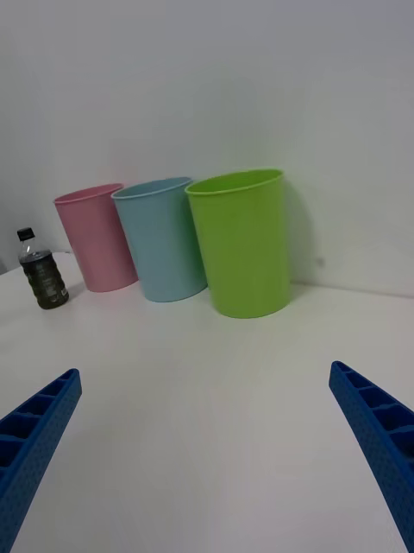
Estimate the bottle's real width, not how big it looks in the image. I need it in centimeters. 6.7 centimetres
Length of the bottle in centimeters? 18.6 centimetres
